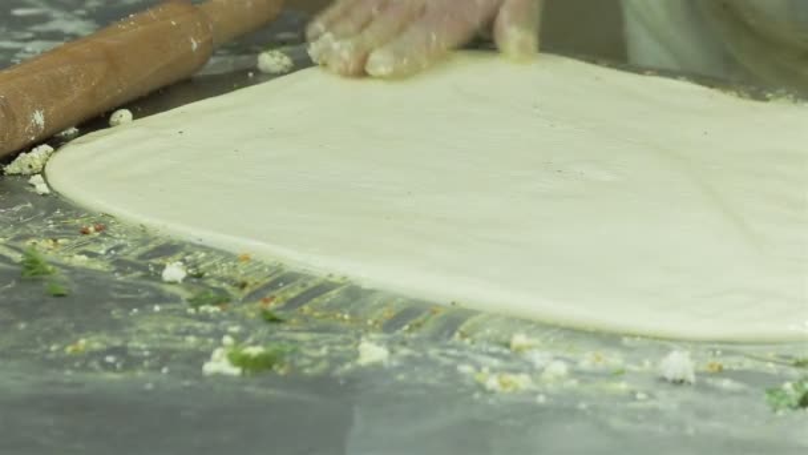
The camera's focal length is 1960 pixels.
> How much length does the green herb leaf seen at (258, 358) have (m)? Roughly is fine. Answer in a sentence.
The estimate for the length of the green herb leaf seen at (258, 358) is 0.03 meters.
> How far does the thin rolled dough sheet lie from the point of view of this shot (m)? Roughly is fine. Answer in a sentence.
From where the picture was taken, the thin rolled dough sheet is about 1.12 meters away.
> Camera-to-green herb leaf seen at (258, 358) range (m)? Roughly is fine. Answer in a sentence.
The z-distance from the camera to the green herb leaf seen at (258, 358) is 0.96 meters.
> Can you estimate how far the thin rolled dough sheet seen at (489, 192) is from the green herb leaf seen at (258, 358) (m)? Roughly is fine. Answer in a sentence.
The distance of the green herb leaf seen at (258, 358) from the thin rolled dough sheet seen at (489, 192) is about 0.22 meters.
